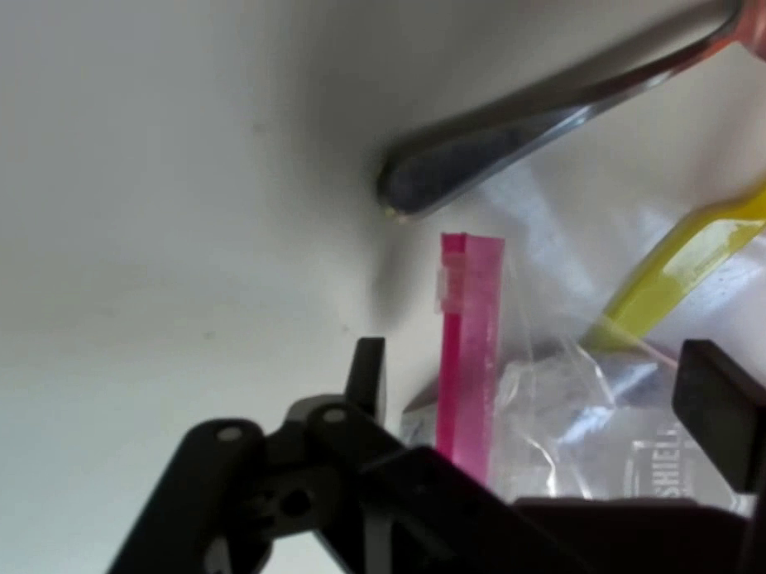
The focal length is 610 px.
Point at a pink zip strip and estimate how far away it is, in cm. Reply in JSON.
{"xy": [470, 346], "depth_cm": 14.6}
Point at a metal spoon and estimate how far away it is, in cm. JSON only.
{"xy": [511, 136], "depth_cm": 15.3}
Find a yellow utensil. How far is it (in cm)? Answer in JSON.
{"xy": [710, 240], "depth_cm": 20.2}
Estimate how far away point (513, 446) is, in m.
0.20
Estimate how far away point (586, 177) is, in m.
0.17
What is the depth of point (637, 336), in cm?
21.2
